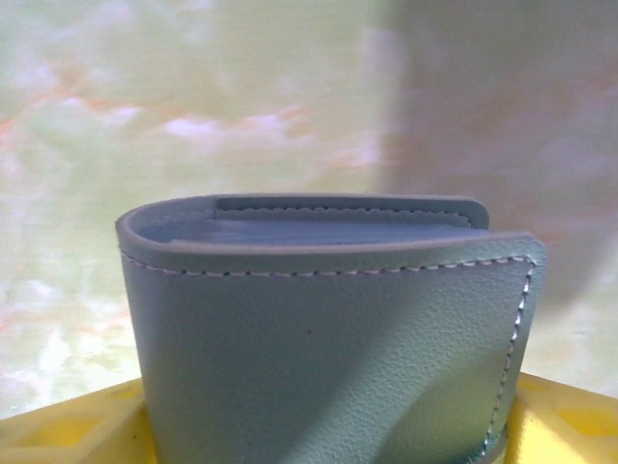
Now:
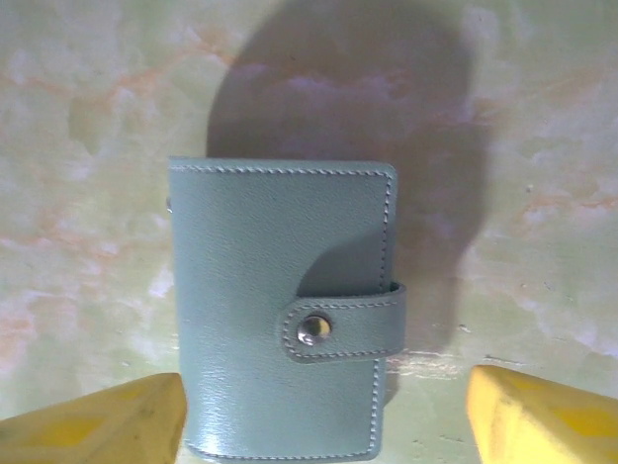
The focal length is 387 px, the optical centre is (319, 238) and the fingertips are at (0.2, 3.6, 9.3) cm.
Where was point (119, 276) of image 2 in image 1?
[5, 350]
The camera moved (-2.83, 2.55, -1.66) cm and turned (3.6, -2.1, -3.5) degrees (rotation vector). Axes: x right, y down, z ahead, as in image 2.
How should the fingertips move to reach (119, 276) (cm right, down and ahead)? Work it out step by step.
Match in image 1: (5, 350)
Lens distortion: small
Corrected for the turn = (5, 350) rotated by (-3.6, 2.1, 3.5) degrees = (16, 354)
Disparity in x = 16 - 119 = -103 px
Pixels from centre = 16 - 319 = -303 px
Depth = (focal length × move right - pixels from centre × move ahead) / disparity = (387 × (-2.83) - (-303) × (-1.66)) / (-103) = (-1095.21 - 502.98) / (-103) = -1598.19 / (-103) = 15.5 cm
Right of the camera = (x - centre x) × depth / focal length = (119 - 319) × 15.5 / 387 = -8.0 cm
Down from the camera = (y - centre y) × depth / focal length = (276 - 238) × 15.5 / 387 = 1.5 cm
From the fingertips = (right, down, depth) - fingertips = (-8.0, 1.5, 15.5) - (0.2, 3.6, 9.3) = (-8.2, -2.1, 6.2) cm
Is that point where the fingertips would close? no
